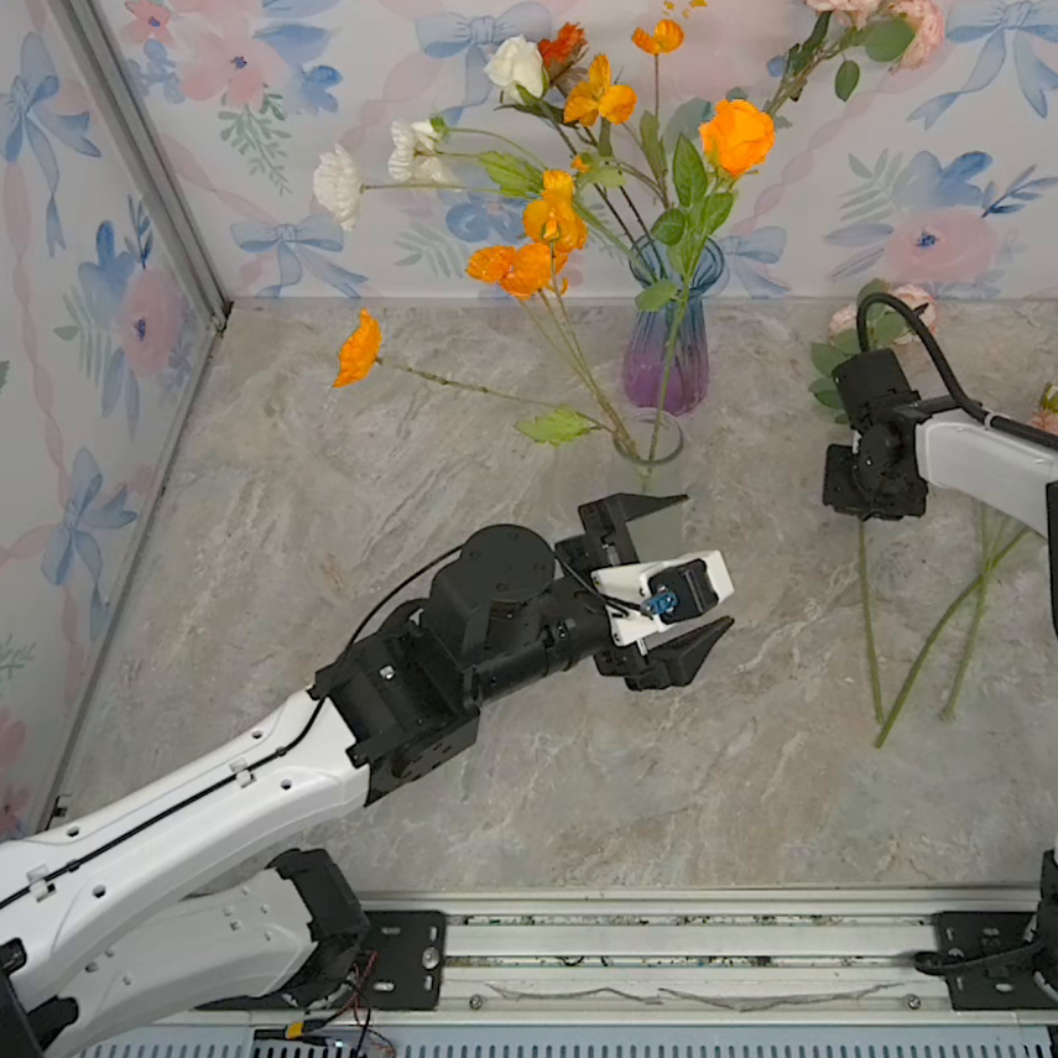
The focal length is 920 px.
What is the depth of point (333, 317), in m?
1.228
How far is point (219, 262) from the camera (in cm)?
121.6
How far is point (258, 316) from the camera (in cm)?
123.4
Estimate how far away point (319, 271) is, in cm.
122.7
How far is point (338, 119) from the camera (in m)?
1.052
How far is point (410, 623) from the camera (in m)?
0.585
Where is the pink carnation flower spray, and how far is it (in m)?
(898, 24), 0.931 m
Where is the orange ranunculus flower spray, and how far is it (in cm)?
(526, 270), 71.7 cm
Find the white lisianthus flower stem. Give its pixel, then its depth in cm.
(423, 151), 81.4 cm
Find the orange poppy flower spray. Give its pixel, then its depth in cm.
(594, 102), 87.5 cm
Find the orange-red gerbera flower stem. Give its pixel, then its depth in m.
(558, 53), 0.877 m
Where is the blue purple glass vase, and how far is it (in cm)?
(667, 356), 106.6 cm
